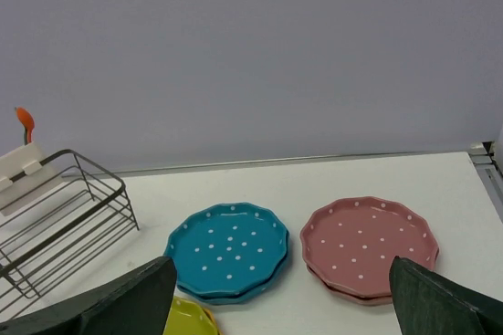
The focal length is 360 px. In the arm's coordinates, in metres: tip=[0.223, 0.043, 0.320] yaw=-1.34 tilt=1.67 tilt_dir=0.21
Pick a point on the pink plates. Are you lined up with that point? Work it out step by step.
Pink plates: pixel (370, 239)
Spot straight below the gripper: below the image
Offset right in the image ≈ 0.087 m
Offset up in the image ≈ 0.275 m
Image right, in the arm's axes = (cos(yaw), sin(yaw)) = (cos(-1.34), sin(-1.34)) = (0.229, -0.973)
Image up, in the arm's axes = (-sin(yaw), cos(yaw)) = (0.973, 0.229)
Move = offset right · image right + offset up · image up = 0.087 · (0.229, -0.973) + 0.275 · (0.973, 0.229) = (0.287, -0.022) m
Target = tip + move = (0.223, 0.043) + (0.287, -0.022) = (0.510, 0.021) m
Distance to move = √(0.287² + (-0.022)²) = 0.288 m
Lined up (within 0.02 m)? 0.288 ≥ 0.02, so no
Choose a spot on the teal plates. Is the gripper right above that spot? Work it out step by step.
Teal plates: pixel (228, 247)
Spot straight below the gripper: below the image
Offset right in the image ≈ -0.134 m
Offset up in the image ≈ 0.287 m
Image right, in the arm's axes = (cos(yaw), sin(yaw)) = (cos(-1.34), sin(-1.34)) = (0.229, -0.973)
Image up, in the arm's axes = (-sin(yaw), cos(yaw)) = (0.973, 0.229)
Move = offset right · image right + offset up · image up = -0.134 · (0.229, -0.973) + 0.287 · (0.973, 0.229) = (0.249, 0.196) m
Target = tip + move = (0.223, 0.043) + (0.249, 0.196) = (0.472, 0.239) m
Distance to move = √(0.249² + 0.196²) = 0.317 m
Lined up (within 0.02 m)? 0.317 ≥ 0.02, so no
